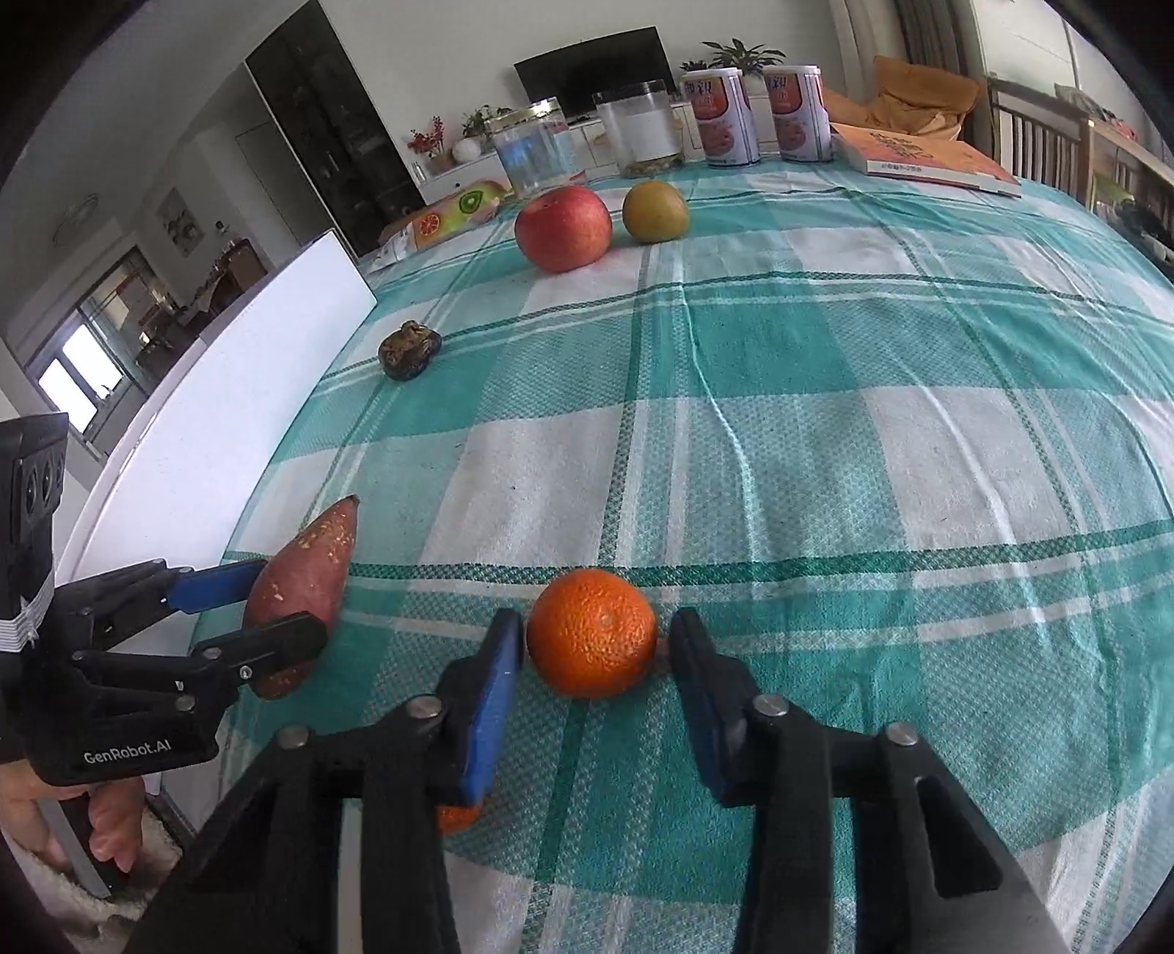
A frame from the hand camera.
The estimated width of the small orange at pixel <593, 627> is 3 cm.
